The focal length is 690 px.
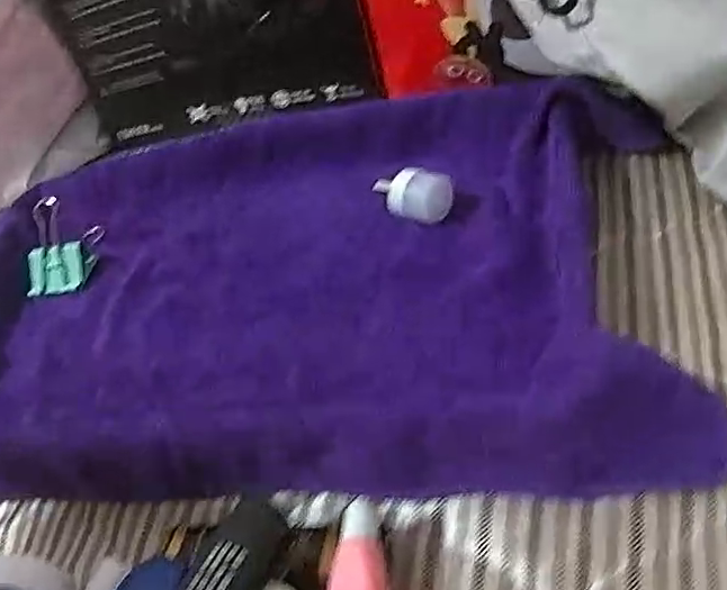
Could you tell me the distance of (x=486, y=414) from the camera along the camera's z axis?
0.637 ft

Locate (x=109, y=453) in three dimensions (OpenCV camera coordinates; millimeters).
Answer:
(-93, 53, 234)

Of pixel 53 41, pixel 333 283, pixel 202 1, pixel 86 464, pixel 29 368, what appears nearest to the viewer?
pixel 86 464

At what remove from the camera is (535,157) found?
0.315 meters

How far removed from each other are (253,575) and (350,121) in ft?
0.818

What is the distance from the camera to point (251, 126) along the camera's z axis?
14.89 inches

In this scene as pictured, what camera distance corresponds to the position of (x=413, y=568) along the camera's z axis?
20.2 centimetres

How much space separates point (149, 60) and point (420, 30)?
0.615 feet

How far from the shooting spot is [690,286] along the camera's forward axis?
26.2 cm

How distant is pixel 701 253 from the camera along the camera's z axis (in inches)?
10.74

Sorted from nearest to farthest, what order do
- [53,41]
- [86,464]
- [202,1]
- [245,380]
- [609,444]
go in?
[609,444], [86,464], [245,380], [202,1], [53,41]

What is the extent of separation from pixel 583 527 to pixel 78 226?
34.7 cm

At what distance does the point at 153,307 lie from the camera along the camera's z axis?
1.094 ft

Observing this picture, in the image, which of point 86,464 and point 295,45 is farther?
point 295,45

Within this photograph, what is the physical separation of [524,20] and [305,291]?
0.169 metres

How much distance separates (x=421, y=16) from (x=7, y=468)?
303 millimetres

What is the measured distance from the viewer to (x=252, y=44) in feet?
1.373

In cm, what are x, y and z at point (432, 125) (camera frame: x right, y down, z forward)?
(3.3, -8.9, 35.1)

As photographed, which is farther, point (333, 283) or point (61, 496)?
point (333, 283)

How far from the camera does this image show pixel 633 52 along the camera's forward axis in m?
0.252

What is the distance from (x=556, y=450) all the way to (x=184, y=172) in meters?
0.284

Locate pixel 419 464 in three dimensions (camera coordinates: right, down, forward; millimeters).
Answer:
(17, 52, 208)

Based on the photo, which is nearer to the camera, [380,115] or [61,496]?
[61,496]
